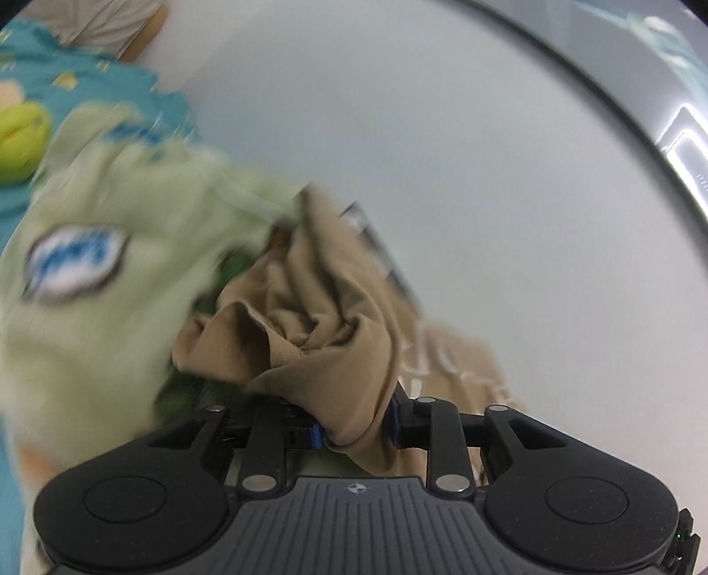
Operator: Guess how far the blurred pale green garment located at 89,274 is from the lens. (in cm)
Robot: 16.6
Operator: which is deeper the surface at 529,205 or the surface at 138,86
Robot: surface at 138,86
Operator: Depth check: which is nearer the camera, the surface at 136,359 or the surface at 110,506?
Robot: surface at 110,506
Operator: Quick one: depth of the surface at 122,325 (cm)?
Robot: 17.1
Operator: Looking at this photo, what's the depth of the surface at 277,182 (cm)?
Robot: 27.9
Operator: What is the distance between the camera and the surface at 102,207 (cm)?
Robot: 18.5
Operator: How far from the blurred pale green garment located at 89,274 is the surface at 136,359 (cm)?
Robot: 7.0
